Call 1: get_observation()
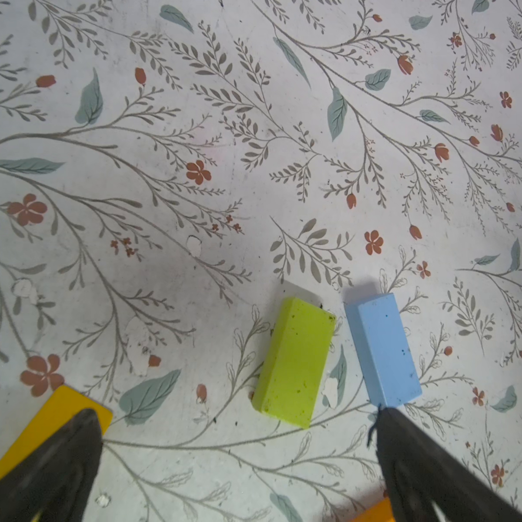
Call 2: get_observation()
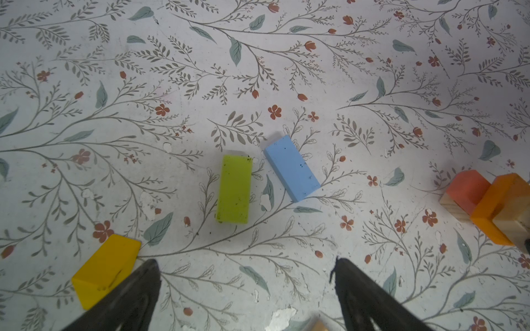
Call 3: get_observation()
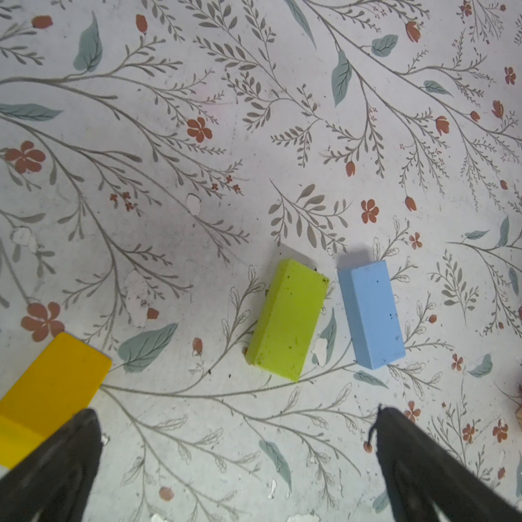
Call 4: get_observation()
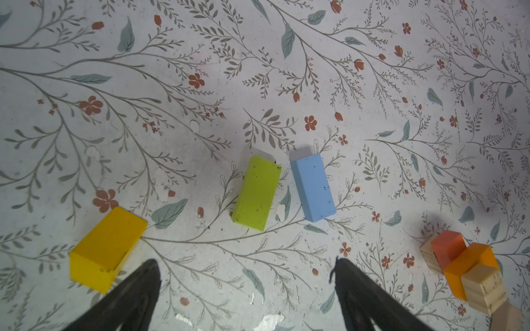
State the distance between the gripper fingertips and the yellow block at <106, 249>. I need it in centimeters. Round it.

11

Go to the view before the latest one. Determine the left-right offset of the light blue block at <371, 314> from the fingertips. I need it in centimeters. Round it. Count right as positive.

8

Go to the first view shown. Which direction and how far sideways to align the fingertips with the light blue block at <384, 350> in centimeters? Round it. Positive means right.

9

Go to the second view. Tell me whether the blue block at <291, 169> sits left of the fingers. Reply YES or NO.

NO.

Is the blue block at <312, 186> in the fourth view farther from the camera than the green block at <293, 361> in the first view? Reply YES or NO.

YES.

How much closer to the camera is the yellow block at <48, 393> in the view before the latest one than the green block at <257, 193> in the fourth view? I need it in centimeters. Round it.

5

